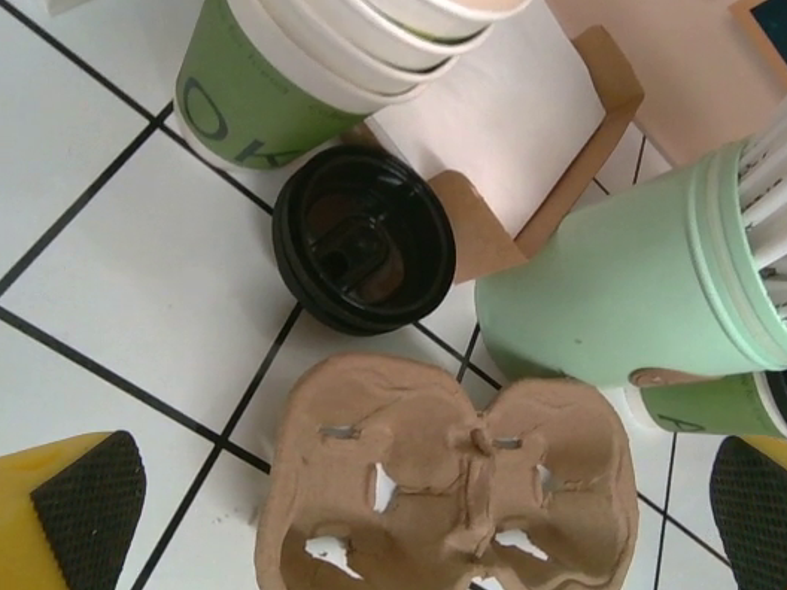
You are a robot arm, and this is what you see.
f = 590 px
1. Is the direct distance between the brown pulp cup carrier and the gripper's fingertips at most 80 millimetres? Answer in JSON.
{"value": false}
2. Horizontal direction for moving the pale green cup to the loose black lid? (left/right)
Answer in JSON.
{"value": "left"}
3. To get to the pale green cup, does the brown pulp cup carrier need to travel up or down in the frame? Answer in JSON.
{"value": "up"}
